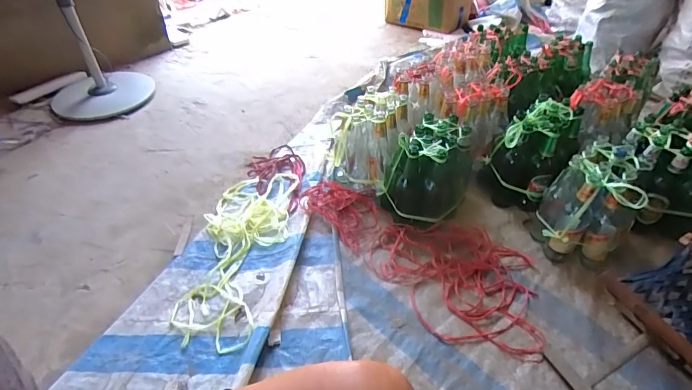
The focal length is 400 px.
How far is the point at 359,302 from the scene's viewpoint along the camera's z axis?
100.5 centimetres

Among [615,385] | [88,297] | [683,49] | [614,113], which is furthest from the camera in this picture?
[683,49]

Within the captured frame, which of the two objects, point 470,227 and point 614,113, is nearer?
point 470,227

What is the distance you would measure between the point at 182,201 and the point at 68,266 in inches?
14.42

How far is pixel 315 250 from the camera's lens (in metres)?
1.15

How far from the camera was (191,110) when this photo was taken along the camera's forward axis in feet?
6.62

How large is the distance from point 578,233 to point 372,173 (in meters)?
0.61

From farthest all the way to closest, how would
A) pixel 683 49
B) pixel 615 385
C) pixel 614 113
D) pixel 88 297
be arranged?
pixel 683 49
pixel 614 113
pixel 88 297
pixel 615 385

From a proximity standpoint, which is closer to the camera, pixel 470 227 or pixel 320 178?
pixel 470 227

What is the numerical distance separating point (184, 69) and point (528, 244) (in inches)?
92.22

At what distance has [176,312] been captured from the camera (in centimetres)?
100.4

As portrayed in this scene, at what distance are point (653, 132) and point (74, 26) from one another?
2.43m

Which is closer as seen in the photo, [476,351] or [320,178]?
[476,351]

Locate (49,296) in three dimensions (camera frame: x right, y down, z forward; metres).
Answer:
(-0.805, 0.275, 1.089)

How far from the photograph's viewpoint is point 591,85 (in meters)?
1.38

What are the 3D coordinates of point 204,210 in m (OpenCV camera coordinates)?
(-0.471, 0.051, 1.331)

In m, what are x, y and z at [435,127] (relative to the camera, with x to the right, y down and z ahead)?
(0.262, -0.196, 1.171)

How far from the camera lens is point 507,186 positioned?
129.4 cm

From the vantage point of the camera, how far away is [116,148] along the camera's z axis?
67.53 inches

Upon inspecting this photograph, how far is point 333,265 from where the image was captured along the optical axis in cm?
110.6

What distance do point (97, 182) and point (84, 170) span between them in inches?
3.13

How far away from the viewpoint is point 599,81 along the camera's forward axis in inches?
54.68

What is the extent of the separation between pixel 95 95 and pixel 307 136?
1.27 metres
